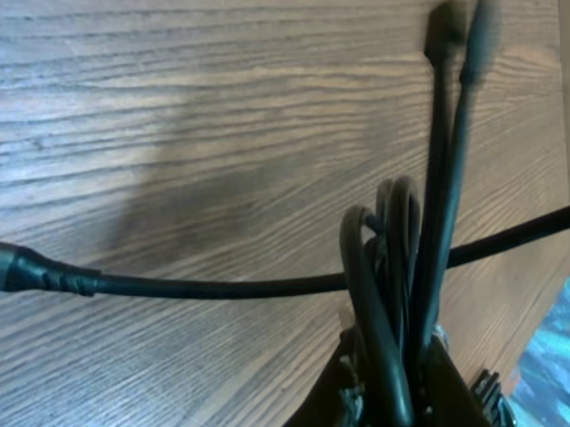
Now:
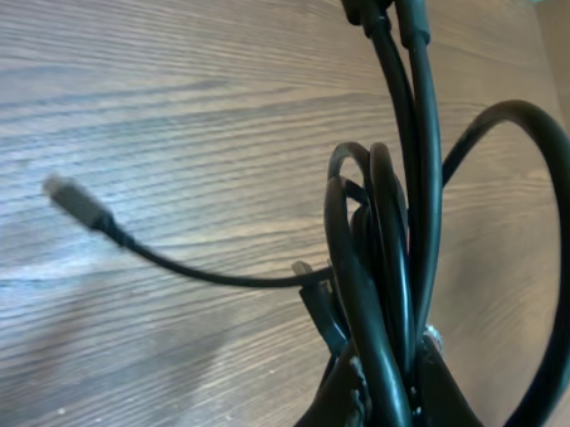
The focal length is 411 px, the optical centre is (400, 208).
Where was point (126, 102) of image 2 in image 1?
out of view
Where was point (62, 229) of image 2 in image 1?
out of view
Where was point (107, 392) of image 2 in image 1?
out of view
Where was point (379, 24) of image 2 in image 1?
moved
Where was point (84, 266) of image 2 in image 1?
out of view
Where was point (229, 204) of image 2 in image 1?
out of view
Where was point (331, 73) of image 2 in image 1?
out of view
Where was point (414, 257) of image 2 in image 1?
on the gripper
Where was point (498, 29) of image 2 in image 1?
out of view
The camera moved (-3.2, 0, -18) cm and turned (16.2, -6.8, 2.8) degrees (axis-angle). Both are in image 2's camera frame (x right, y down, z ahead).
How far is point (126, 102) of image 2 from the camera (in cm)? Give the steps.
In image 1: out of view, so can't triangulate
Estimated depth ≈ 27.9 cm
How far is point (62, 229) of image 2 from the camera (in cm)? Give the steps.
In image 1: out of view, so can't triangulate
Estimated depth ≈ 24.1 cm
